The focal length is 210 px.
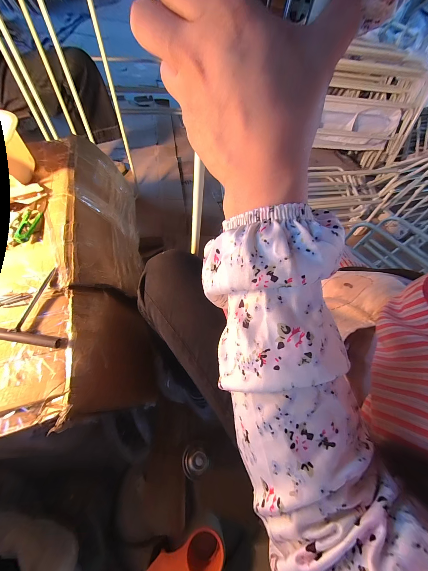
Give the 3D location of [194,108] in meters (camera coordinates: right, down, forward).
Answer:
(-0.011, -0.105, 0.124)

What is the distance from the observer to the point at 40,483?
470 millimetres

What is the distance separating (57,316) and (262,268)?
0.30 meters

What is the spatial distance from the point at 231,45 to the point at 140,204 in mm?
934

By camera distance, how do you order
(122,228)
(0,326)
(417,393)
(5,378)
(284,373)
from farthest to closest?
(122,228), (0,326), (5,378), (417,393), (284,373)

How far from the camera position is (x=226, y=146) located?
0.12 m

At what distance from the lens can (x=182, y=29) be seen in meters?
0.11

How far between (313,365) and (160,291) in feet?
0.77

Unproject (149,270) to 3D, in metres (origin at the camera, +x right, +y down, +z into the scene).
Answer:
(-0.101, -0.023, 0.326)

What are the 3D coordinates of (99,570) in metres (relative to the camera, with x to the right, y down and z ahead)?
(-0.225, 0.560, 0.412)

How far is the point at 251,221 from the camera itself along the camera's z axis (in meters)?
0.11

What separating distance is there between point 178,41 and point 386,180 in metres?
1.38

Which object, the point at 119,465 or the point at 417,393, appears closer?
the point at 417,393

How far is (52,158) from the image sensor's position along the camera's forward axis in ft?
1.41

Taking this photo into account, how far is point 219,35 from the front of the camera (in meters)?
0.10

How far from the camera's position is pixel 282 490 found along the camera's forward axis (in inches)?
3.97

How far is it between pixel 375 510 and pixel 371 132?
4.994ft

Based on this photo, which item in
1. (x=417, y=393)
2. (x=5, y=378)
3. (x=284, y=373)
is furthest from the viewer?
(x=5, y=378)

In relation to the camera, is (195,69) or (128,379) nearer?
(195,69)

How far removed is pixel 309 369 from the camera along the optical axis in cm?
10.3

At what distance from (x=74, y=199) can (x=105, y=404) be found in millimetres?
348

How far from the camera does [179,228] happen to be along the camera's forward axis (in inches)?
36.85

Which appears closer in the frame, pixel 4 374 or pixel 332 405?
pixel 332 405
